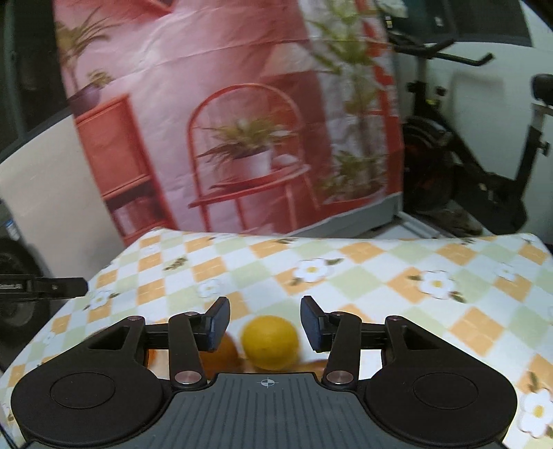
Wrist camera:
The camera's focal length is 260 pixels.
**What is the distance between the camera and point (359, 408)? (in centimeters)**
The depth is 4.4 centimeters.

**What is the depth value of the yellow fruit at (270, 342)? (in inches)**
Depth: 8.6 inches.

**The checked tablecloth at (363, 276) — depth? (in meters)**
0.333 meters, roughly.

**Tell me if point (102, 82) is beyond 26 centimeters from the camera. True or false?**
True

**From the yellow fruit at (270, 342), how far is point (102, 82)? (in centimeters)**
They're about 85.7 centimeters apart.

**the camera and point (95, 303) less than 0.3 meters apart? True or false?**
False

